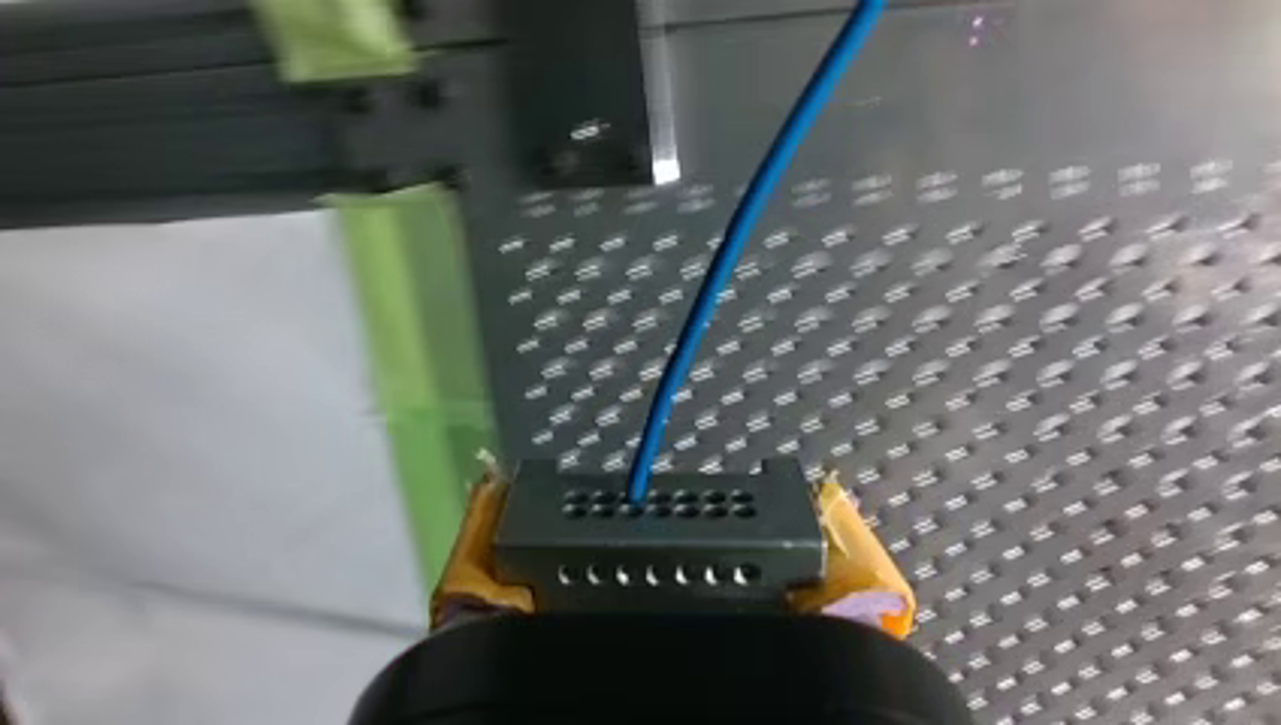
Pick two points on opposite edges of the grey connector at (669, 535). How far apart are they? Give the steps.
Real span ≈ 4.3 cm
Opposite edges: (496, 537), (819, 534)
Apparent span = √((819 − 496)² + (537 − 534)²) = 323 px
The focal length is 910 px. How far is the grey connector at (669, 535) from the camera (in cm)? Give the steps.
Distance = focal length × real span / apparent span = 910 × 4.3 / 323 = 12.1 cm
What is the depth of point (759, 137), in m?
0.30
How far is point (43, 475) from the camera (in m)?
0.46
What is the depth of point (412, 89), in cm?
32.6
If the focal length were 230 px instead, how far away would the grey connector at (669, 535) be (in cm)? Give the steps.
Distance = focal length × real span / apparent span = 230 × 4.3 / 323 = 3.1 cm
